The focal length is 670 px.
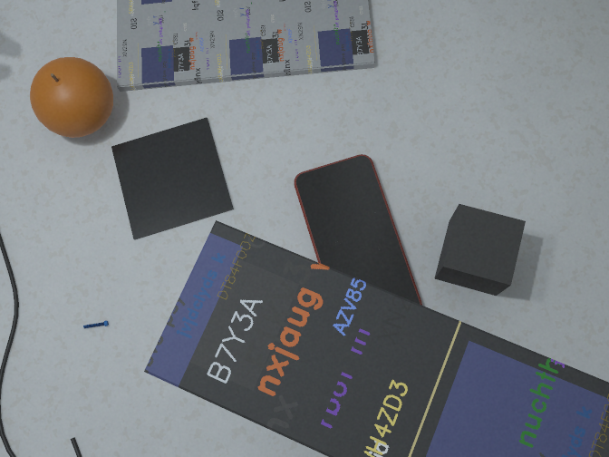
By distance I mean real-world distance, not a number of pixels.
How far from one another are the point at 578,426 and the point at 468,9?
480mm

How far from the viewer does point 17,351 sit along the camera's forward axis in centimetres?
55.7

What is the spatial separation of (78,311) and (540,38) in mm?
470

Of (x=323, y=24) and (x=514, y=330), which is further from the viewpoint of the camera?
(x=323, y=24)

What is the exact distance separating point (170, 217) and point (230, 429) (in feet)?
0.60

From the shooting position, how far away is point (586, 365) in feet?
1.73

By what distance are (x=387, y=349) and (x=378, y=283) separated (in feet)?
1.05

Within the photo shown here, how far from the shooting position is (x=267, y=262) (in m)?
0.24

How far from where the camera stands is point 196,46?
1.999ft

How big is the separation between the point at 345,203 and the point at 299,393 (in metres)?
0.35

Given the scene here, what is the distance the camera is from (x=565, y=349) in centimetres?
53.2

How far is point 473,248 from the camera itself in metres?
0.51

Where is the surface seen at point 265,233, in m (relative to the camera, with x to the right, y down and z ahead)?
(-0.033, 0.004, 0.571)

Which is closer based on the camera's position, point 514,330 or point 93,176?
point 514,330

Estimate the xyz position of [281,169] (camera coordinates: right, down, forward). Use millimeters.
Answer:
(-20, -52, 584)

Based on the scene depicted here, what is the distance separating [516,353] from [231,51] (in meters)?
0.45

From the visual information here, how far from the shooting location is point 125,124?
604 millimetres

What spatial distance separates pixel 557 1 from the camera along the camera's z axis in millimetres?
610

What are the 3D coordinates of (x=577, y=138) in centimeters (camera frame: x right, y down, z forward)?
(23.4, -7.7, 57.6)

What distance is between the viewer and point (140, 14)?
0.62 meters
